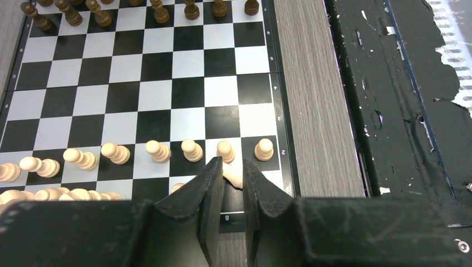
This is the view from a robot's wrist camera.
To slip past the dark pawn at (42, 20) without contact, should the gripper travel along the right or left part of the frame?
Right
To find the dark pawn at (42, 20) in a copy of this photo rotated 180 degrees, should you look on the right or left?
Right
